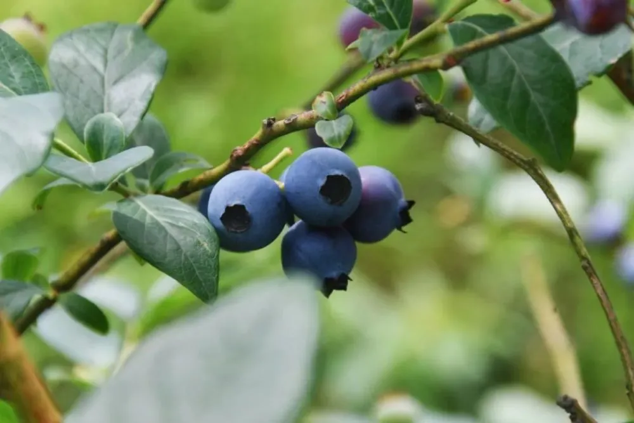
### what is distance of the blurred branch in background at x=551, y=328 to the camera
43.1 cm

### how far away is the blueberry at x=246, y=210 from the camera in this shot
21.2 cm

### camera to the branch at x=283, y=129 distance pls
20.4 cm

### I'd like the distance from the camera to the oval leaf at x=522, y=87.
20.6 cm

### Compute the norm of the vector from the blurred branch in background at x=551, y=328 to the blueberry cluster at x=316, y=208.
23.9 cm

